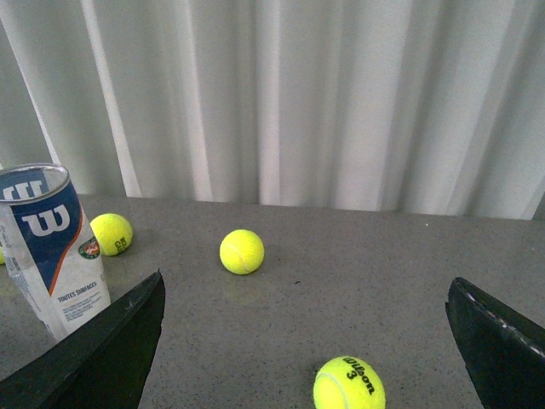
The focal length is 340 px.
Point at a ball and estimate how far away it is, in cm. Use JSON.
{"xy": [347, 383], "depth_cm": 30.6}
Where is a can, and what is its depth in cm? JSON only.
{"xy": [49, 244], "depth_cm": 31.2}
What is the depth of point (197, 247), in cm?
58.7
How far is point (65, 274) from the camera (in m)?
0.34
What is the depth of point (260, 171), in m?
0.69
